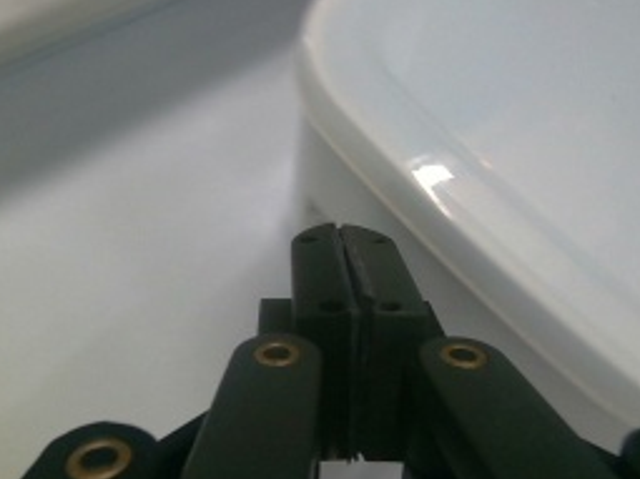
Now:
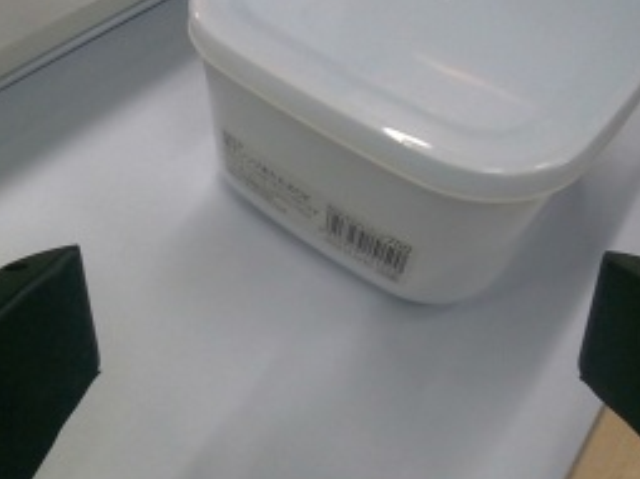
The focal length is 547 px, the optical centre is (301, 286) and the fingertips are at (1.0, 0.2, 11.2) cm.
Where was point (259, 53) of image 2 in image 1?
[381, 136]
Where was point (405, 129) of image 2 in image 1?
[562, 293]
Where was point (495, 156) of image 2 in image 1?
out of view
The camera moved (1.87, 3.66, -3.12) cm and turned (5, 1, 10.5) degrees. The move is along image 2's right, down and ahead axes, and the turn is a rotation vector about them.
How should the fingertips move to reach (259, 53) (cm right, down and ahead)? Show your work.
Match in image 1: (381, 136)
Lens distortion: small
With the camera's turn undone = (381, 136) rotated by (-5, -1, -10.5) degrees = (346, 175)
Shift in y = 175 - 53 = 122 px
Pixels from centre = 175 - 286 = -111 px
Depth = (focal length × move down - pixels from centre × move ahead) / shift = (547 × 3.66 - (-111) × (-3.12)) / 122 = (2002.02 - 346.32) / 122 = 1655.7 / 122 = 13.6 cm
Right of the camera = (x - centre x) × depth / focal length = (259 - 301) × 13.6 / 547 = -1.0 cm
Down from the camera = (y - centre y) × depth / focal length = (53 - 286) × 13.6 / 547 = -5.8 cm
From the fingertips = (right, down, depth) - fingertips = (-1.0, -5.8, 13.6) - (1.0, 0.2, 11.2) = (-2.0, -6.0, 2.4) cm
Would closing now pinch that exact spot? no
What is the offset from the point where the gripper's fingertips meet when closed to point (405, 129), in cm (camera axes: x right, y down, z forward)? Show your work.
Match in image 1: (562, 293)
Lens distortion: small
With the camera's turn undone = (562, 293) rotated by (-5, -1, -10.5) degrees = (552, 294)
Shift in y = 294 - 129 = 165 px
Pixels from centre = 294 - 286 = 8 px
Depth = (focal length × move down - pixels from centre × move ahead) / shift = (547 × 3.66 - 8 × (-3.12)) / 165 = (2002.02 - (-24.96)) / 165 = 2026.98 / 165 = 12.3 cm
Right of the camera = (x - centre x) × depth / focal length = (405 - 301) × 12.3 / 547 = 2.3 cm
Down from the camera = (y - centre y) × depth / focal length = (129 - 286) × 12.3 / 547 = -3.5 cm
From the fingertips = (right, down, depth) - fingertips = (2.3, -3.5, 12.3) - (1.0, 0.2, 11.2) = (1.3, -3.7, 1.1) cm
Would closing now pinch that exact spot? no
